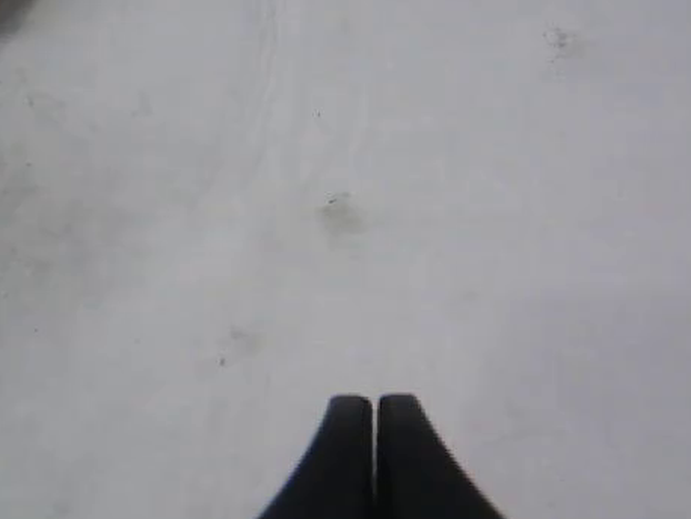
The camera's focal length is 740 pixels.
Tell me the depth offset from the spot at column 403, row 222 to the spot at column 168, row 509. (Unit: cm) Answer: -6.6
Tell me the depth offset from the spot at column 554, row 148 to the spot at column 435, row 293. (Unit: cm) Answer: -4.7
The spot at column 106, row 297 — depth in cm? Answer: 25.5
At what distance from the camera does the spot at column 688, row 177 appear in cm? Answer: 28.7
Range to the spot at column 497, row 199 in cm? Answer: 28.1
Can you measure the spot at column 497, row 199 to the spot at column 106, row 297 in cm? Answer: 14.6
